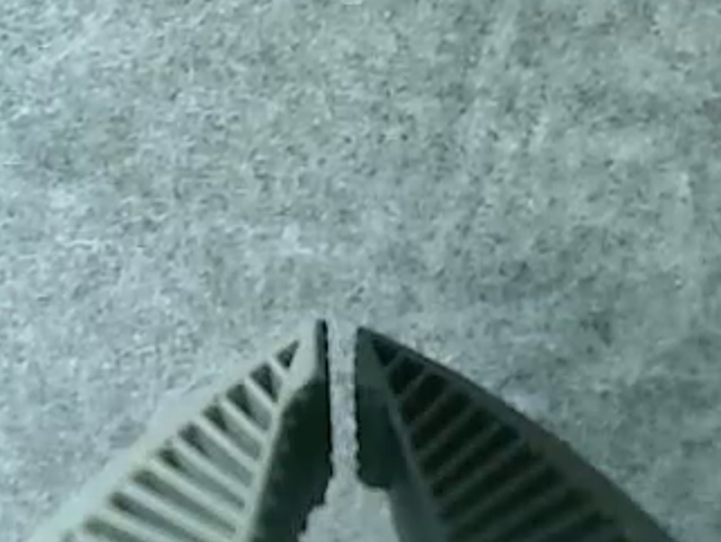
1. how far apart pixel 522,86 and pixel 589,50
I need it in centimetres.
1.2 cm.
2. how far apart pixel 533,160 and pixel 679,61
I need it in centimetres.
2.8 cm.
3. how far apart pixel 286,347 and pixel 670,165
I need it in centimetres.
6.8 cm.
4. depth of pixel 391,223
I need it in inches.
6.4 in.
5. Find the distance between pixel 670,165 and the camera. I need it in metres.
0.155 m.
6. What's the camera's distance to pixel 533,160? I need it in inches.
6.3 in.
